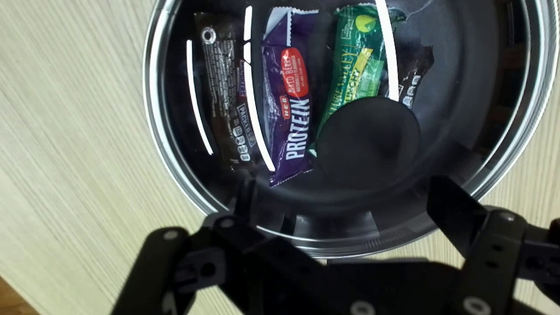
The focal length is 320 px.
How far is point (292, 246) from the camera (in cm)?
9.6
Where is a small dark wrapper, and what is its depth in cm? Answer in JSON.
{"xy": [413, 79], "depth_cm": 27.4}
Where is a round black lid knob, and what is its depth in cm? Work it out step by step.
Position in the image: (369, 140)
Edge pixels: (318, 135), (417, 152)
Apparent size = sqrt((417 - 318)**2 + (152 - 135)**2) = 100 px
Actual size ~ 5.7 cm
Depth = focal length * actual size / apparent size = 320 * 5.7 / 100 = 18.2 cm
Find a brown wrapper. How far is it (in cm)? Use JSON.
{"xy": [222, 88], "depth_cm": 25.2}
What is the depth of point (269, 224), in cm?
28.5
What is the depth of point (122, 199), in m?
0.341
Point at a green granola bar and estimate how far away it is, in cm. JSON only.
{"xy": [356, 61], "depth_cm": 24.0}
